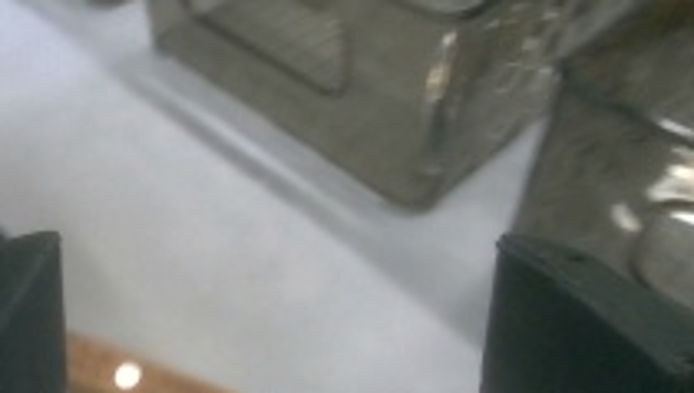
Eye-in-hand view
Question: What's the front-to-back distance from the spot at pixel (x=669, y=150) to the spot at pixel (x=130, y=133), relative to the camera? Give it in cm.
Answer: approx. 10.1 cm

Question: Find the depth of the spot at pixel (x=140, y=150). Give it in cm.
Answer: approx. 26.7 cm

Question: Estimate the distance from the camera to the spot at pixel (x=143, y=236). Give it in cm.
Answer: approx. 23.7 cm

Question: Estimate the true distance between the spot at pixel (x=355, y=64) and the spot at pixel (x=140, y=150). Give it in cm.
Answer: approx. 9.3 cm

